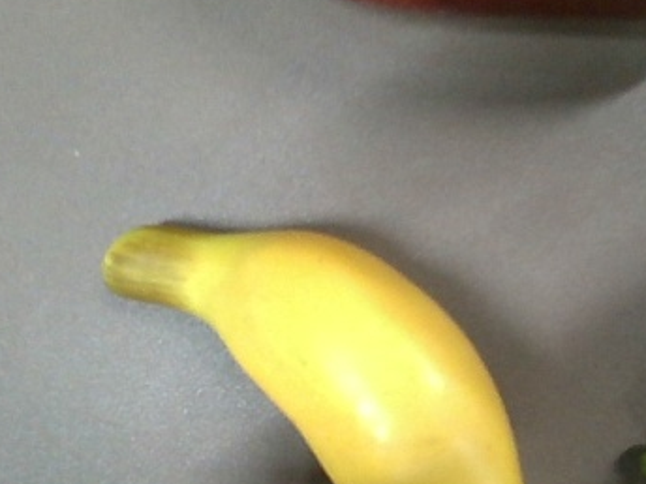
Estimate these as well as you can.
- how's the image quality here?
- Soft and slightly blurry.
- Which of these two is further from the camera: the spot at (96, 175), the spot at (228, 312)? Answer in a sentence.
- Between the spot at (96, 175) and the spot at (228, 312), the one lying at greater depth is the spot at (96, 175).
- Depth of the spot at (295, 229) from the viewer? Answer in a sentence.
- The camera depth at the spot at (295, 229) is 17.4cm.
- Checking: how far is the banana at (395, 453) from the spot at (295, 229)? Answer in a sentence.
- Measured in 3D, the distance from the banana at (395, 453) to the spot at (295, 229) is 6.1cm.
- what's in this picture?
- A shiny yellow banana, possibly a plastic one, lies on a plain grey surface, with part of a red object at the top edge and a small dark object at the lower right edge.
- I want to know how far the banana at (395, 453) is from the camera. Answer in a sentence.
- The banana at (395, 453) is at a depth of 13.5cm.
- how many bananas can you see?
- There is one banana.
